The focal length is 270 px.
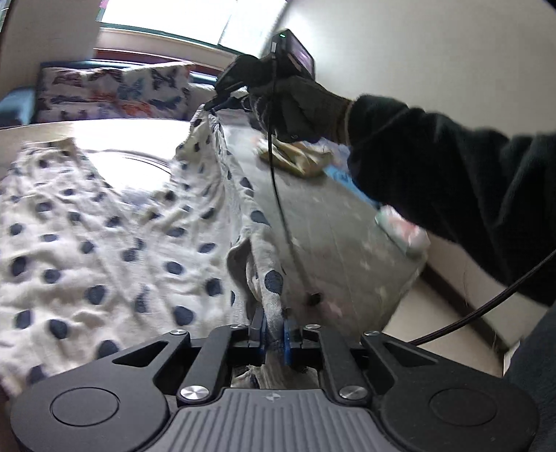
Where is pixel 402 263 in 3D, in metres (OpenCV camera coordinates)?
(0.246, 0.071, 0.493)

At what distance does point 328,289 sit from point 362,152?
0.172m

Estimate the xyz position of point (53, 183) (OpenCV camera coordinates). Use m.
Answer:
(-0.316, -0.068, 0.285)

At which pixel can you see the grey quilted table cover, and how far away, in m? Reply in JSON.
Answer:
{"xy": [331, 225], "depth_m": 0.497}

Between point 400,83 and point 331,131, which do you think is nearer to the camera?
point 331,131

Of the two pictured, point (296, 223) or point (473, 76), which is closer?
point (296, 223)

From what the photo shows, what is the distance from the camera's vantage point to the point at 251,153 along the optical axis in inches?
26.97

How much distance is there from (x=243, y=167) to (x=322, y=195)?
0.613ft

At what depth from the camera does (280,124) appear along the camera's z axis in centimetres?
33.7

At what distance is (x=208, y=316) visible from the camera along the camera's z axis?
23.0cm

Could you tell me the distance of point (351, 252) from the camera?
44.3 centimetres

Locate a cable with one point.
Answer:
(276, 195)

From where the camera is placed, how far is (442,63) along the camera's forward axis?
5.251 feet

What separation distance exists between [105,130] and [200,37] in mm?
2762

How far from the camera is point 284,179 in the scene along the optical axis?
59.9cm

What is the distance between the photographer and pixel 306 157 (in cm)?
69.0

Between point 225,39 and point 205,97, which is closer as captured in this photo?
point 205,97

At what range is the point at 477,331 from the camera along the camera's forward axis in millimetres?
1545

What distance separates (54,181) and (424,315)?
1892 mm
